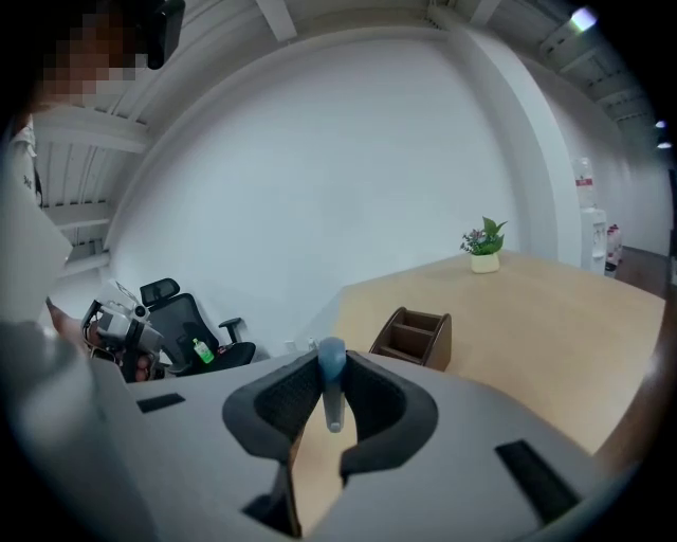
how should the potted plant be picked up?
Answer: by the pot, kept level, avoiding the leaves
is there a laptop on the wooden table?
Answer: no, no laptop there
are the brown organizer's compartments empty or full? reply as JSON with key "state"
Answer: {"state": "empty"}
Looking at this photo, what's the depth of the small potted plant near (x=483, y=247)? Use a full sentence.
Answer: The range from the camera to the small potted plant near (x=483, y=247) is 48.4 cm.
